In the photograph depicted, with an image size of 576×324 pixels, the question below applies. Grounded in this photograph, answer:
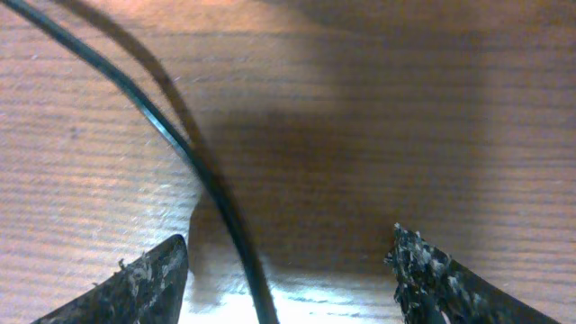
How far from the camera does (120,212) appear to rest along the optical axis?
103 millimetres

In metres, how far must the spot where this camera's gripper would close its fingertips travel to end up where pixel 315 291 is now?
0.015

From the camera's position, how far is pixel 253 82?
96mm

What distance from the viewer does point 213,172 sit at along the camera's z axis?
0.325 ft

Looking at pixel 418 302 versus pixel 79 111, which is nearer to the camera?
pixel 418 302

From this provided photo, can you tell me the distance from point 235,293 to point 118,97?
7.9 centimetres

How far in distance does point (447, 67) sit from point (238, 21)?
0.069m

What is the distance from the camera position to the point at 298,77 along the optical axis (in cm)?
9.5

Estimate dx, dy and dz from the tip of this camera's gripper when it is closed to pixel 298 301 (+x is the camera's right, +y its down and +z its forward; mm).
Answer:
(5, 14, 5)

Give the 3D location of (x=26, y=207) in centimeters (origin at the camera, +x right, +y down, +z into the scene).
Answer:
(-9.4, 1.7, 10.5)

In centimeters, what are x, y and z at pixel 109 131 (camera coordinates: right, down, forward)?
(-6.1, -1.0, 10.1)

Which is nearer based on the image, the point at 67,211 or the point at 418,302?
the point at 418,302

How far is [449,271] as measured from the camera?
68 mm

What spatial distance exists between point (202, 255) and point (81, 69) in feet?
0.252

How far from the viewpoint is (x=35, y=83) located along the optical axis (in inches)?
4.01

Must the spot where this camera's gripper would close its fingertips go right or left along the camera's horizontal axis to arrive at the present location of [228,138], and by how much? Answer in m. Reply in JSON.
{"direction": "left", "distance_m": 0.019}

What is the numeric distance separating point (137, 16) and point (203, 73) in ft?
0.098

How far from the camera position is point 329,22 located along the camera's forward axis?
9.3 cm

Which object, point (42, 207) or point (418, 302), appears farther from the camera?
point (42, 207)

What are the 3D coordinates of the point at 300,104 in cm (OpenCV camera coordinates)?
(0.5, -1.8, 9.5)

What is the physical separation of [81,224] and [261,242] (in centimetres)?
6.5

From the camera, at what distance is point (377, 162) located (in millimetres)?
95

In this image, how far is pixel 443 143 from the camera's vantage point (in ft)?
0.305
